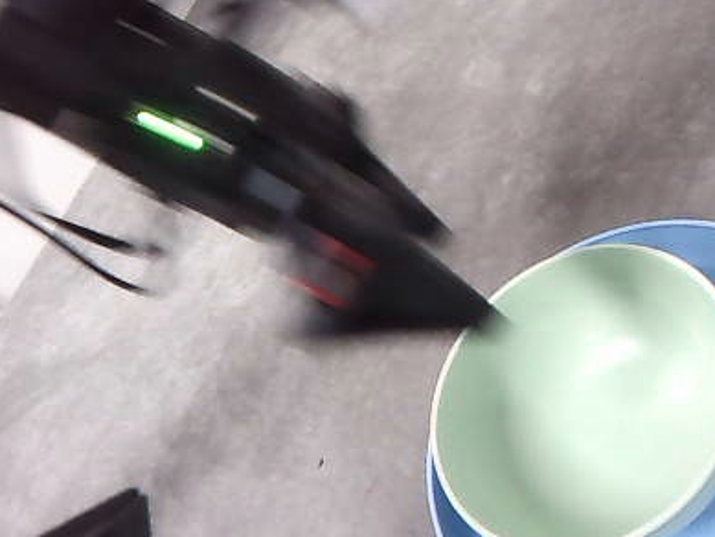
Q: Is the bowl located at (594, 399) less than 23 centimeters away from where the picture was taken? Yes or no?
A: no
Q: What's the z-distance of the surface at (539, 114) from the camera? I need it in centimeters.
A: 50.7 centimeters
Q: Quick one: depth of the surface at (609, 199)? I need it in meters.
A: 0.439 meters
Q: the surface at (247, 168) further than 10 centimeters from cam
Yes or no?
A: yes
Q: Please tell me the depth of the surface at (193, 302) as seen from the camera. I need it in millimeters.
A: 639 millimeters
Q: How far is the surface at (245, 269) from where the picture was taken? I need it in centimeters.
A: 61.9 centimeters
